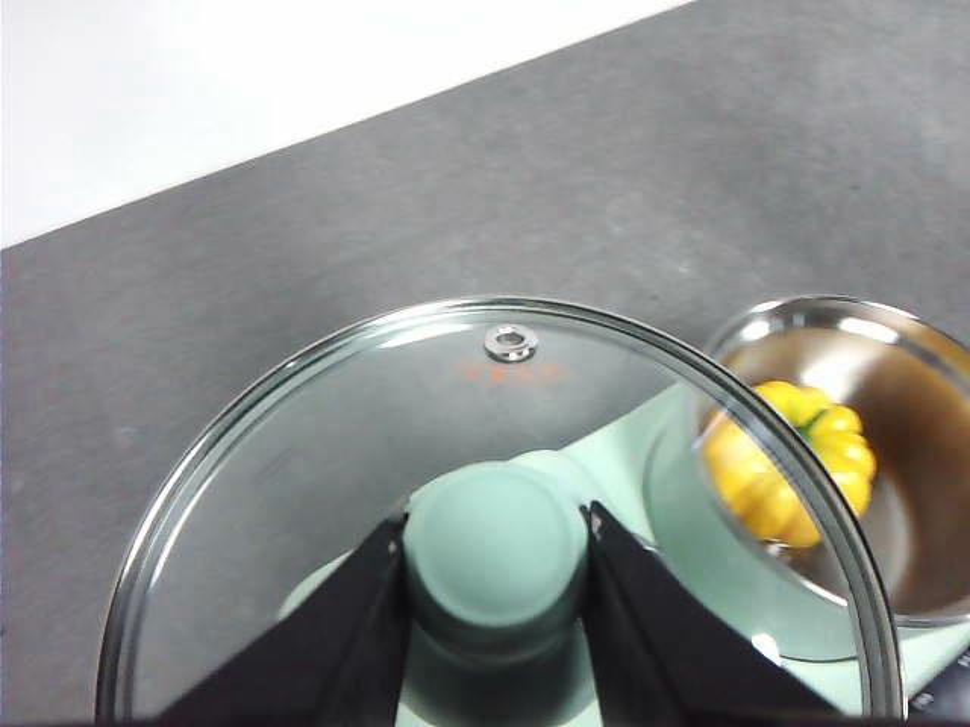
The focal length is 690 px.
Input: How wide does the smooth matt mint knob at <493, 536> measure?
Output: Around 2.6 centimetres across.
